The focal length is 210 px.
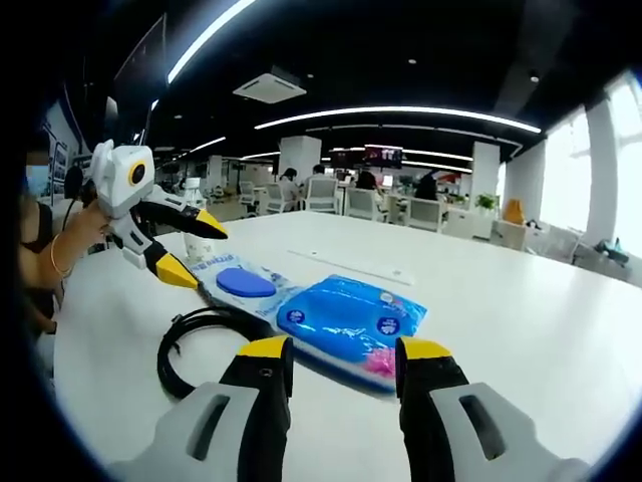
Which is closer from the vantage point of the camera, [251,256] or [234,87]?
[251,256]

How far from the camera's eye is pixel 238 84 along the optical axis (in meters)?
2.58

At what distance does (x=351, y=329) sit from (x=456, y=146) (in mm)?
5980

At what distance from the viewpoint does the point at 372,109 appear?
375.7cm

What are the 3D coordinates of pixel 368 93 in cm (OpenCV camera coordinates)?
(49.9, -286.6, 329.4)

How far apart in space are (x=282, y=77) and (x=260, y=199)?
2402 mm

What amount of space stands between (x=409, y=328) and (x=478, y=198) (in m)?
3.94

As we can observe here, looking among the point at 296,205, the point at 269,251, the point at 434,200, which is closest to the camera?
the point at 269,251

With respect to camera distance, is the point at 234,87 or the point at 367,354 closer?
the point at 367,354

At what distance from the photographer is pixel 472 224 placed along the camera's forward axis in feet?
9.06

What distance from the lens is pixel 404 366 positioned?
7.7cm

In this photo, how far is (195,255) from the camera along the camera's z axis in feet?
1.07

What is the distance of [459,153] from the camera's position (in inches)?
182.24

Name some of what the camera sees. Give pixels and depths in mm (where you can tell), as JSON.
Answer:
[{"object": "table", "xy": [522, 320]}, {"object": "blue tissue pack", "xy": [351, 319], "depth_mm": 187}]

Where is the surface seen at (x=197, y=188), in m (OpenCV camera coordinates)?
(-0.307, -0.120, 0.364)

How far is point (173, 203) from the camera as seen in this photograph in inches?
7.89

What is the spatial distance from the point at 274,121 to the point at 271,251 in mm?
4961

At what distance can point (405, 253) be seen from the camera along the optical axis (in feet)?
1.85
